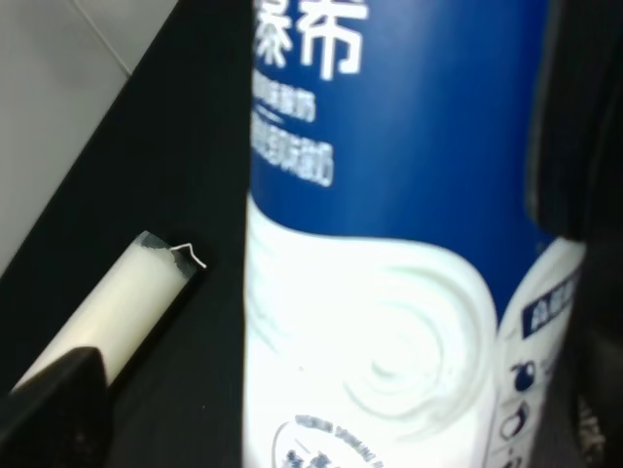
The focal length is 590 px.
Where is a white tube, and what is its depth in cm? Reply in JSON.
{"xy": [117, 303], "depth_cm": 39.0}
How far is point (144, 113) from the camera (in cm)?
50.2
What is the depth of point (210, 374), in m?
0.410
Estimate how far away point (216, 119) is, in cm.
48.7
